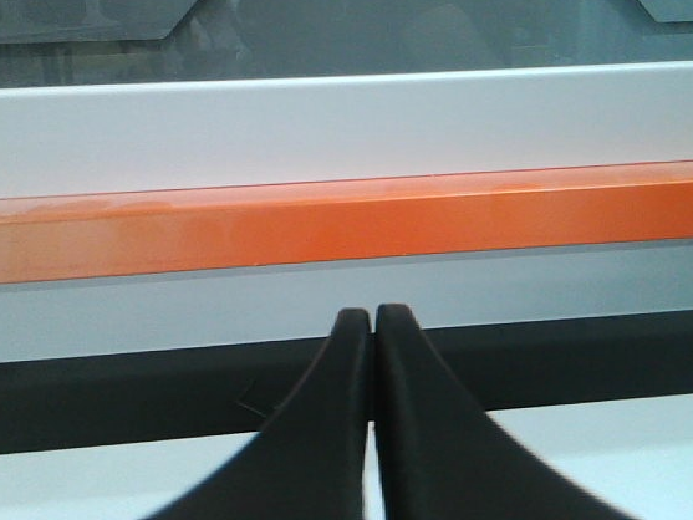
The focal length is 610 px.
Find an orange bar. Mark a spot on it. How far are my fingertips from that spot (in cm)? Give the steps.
Where the fingertips would meet: at (375, 351), depth ≈ 12.0 cm
Orange bar: at (207, 228), depth ≈ 20.0 cm
Forward = object depth - fingertip depth = 20.0 - 12.0 = 8.0 cm
Right of the fingertips ≈ -5.5 cm
Down from the fingertips ≈ -2.0 cm
Distance = sqrt(forward^2 + right^2 + down^2) = sqrt(8.0^2 + (-5.5)^2 + (-2.0)^2) = 9.9 cm
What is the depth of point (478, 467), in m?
0.067
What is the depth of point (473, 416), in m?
0.079
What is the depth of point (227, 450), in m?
0.241
